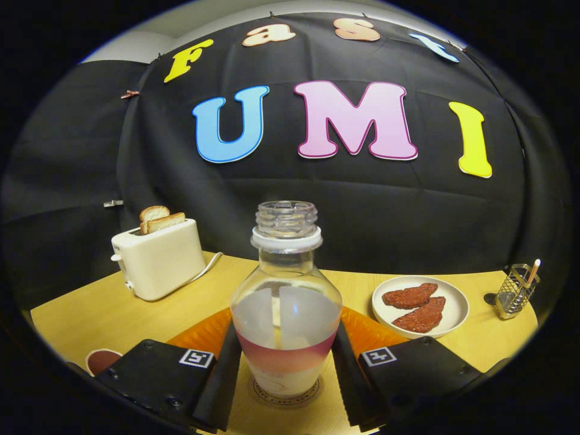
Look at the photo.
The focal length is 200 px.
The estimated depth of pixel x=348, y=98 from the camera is 463 mm.
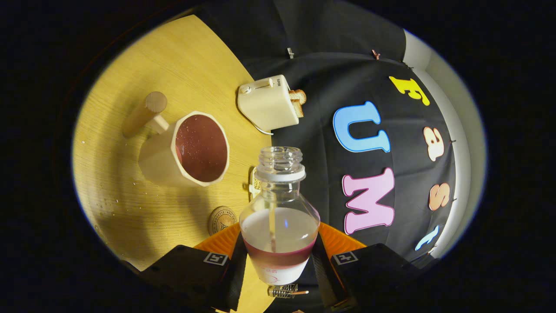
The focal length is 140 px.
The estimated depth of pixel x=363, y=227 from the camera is 574 mm.
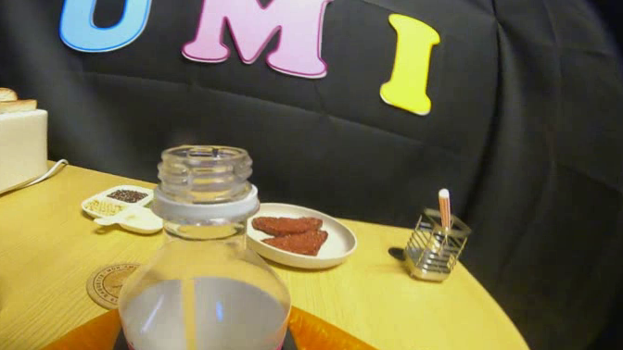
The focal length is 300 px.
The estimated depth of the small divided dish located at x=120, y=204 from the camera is 423 mm.
